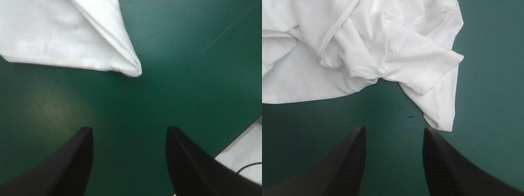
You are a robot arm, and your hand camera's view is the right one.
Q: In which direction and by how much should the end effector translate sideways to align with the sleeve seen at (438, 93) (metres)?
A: 0.06 metres right, roughly.
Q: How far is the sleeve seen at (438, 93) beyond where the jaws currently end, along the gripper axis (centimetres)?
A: Estimated 14 centimetres.
